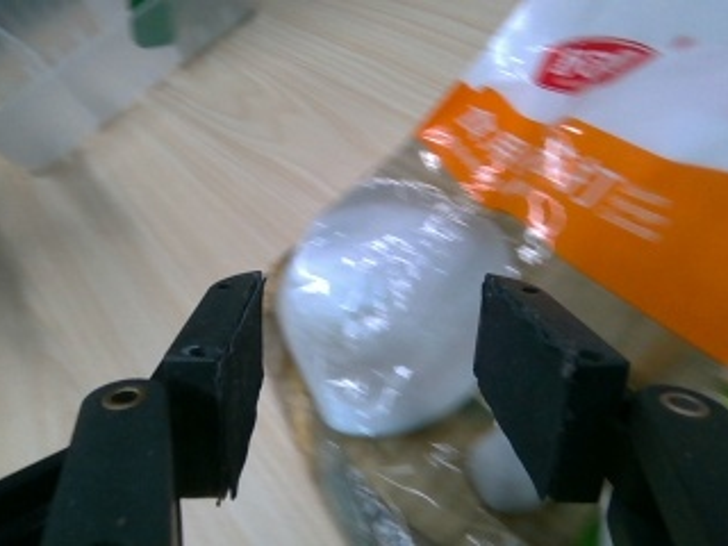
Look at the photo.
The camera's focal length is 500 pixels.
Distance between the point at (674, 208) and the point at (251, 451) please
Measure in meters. 0.15 meters
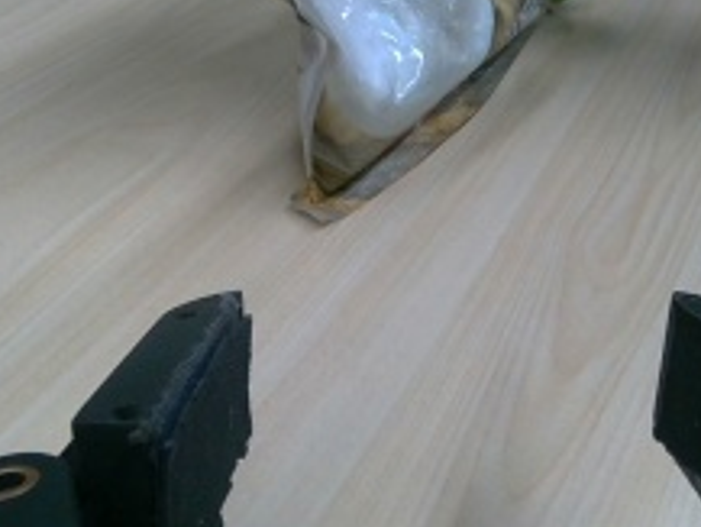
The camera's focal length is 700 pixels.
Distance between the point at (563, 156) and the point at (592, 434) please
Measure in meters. 0.12 meters
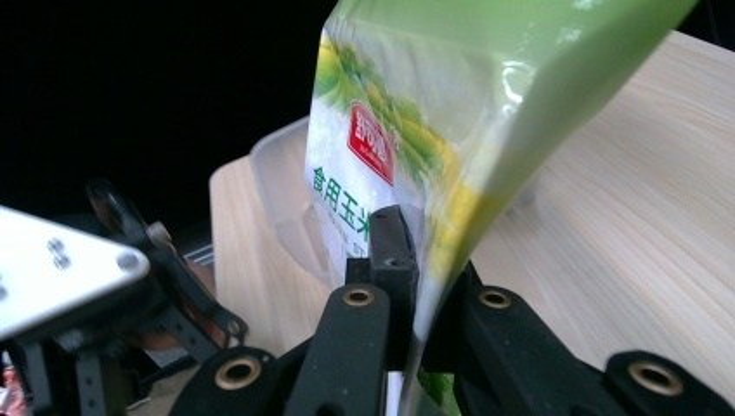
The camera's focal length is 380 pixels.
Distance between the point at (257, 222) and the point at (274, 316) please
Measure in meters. 0.12 meters
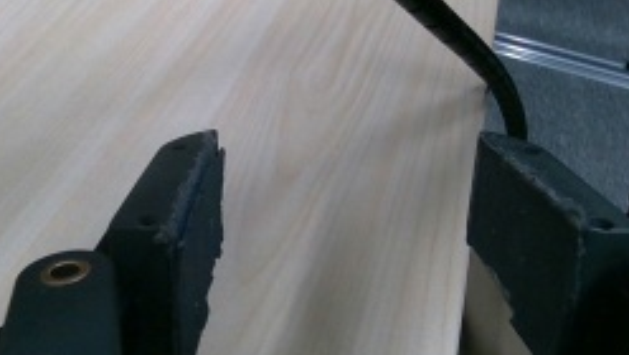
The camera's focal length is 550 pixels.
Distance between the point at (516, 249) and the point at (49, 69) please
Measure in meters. 0.21 meters
